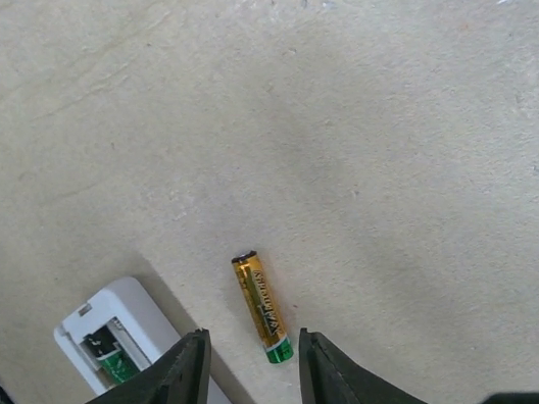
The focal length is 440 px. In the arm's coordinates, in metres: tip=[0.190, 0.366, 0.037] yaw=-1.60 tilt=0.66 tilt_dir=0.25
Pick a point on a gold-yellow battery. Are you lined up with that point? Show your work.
Gold-yellow battery: pixel (261, 308)
Where the gripper would land if it went straight down: (264, 314)
Offset right in the picture ~ -0.001 m
Offset up in the picture ~ 0.002 m
Picture right, in the arm's axes = (cos(yaw), sin(yaw)) = (cos(-1.60), sin(-1.60)) = (-0.029, -1.000)
Picture up, in the arm's axes = (-sin(yaw), cos(yaw)) = (1.000, -0.029)
Move = offset right * picture right + offset up * picture up = -0.001 * (-0.029, -1.000) + 0.002 * (1.000, -0.029) = (0.002, 0.001) m
New position = tip + move = (0.190, 0.366) + (0.002, 0.001) = (0.192, 0.367) m
Length of the move = sqrt(0.002**2 + 0.001**2) = 0.002 m
Lined up (within 0.02 m)? 0.002 < 0.02, so yes
